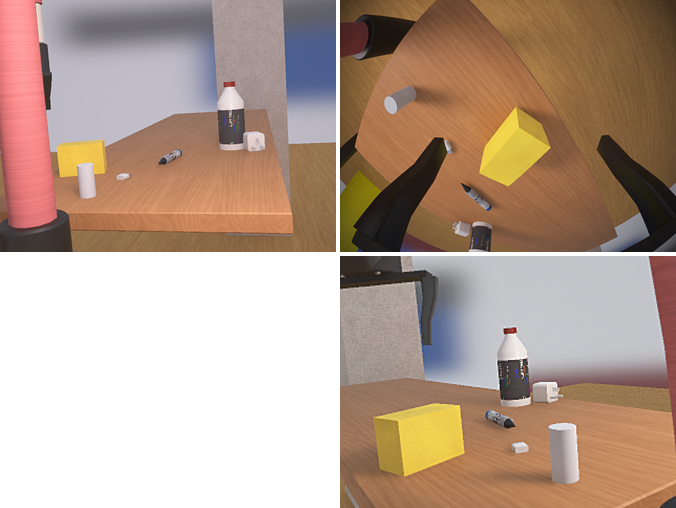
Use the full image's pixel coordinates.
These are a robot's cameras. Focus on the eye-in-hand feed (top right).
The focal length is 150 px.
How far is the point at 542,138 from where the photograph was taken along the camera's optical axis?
0.636 ft

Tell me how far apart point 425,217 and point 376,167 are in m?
2.466

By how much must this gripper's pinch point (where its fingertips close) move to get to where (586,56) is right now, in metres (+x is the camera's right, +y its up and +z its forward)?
(0.520, 0.483, 0.749)

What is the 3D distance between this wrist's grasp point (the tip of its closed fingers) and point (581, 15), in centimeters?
106.0

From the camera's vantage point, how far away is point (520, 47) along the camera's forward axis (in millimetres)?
828

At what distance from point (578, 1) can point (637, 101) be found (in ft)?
3.193

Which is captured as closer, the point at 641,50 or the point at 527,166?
the point at 527,166

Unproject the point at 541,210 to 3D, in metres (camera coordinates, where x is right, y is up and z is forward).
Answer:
(0.098, -0.248, 0.383)

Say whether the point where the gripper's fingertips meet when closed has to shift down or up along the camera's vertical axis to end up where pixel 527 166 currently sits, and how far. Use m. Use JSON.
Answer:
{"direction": "down", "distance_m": 0.046}

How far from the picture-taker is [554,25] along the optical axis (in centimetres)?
75.0

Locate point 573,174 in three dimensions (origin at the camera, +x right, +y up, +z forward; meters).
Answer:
(0.151, -0.111, 0.308)

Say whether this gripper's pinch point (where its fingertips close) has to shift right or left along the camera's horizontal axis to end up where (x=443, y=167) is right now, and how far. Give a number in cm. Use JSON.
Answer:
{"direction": "left", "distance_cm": 15.4}

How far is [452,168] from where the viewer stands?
29.8 cm

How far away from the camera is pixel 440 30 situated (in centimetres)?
17.2

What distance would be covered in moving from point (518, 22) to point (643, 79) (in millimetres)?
1139

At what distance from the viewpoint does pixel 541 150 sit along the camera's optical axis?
7.46 inches

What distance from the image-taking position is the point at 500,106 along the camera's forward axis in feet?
0.757

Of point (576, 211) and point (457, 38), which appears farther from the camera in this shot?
point (576, 211)

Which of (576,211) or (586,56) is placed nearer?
(576,211)

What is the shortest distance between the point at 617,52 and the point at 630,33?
0.746 ft

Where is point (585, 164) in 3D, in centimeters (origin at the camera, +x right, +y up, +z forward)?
(17.2, -8.4, 29.3)

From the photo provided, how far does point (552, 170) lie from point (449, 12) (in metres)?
0.343

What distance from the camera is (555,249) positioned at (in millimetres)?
671

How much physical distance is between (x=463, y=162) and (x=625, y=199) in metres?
2.867

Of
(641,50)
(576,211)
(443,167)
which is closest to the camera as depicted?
(443,167)

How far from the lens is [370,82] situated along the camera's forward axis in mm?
885

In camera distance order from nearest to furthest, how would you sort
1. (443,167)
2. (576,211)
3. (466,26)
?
(466,26) → (443,167) → (576,211)
